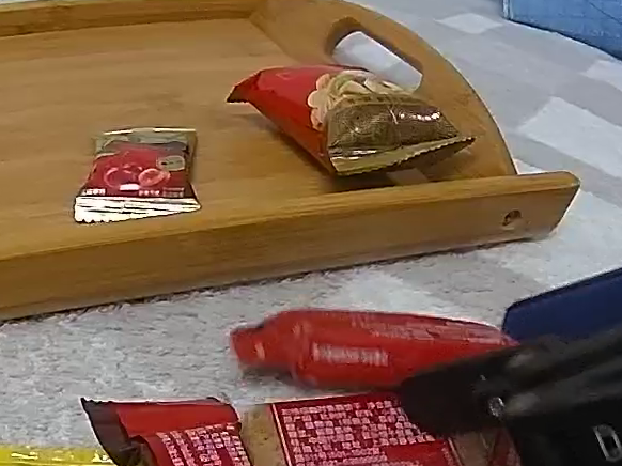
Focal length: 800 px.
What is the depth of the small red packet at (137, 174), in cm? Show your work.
Real size ≈ 3.6 cm
Endpoints: (85, 177), (193, 172)
Size in the image = √((193 − 85)² + (177 − 172)²) = 108 px
Depth = focal length × real size ÷ size in the image = 800 × 3.6 ÷ 108 = 26.7 cm
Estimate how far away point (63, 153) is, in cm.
30.1
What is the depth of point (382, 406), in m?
0.208
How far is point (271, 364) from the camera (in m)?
0.222
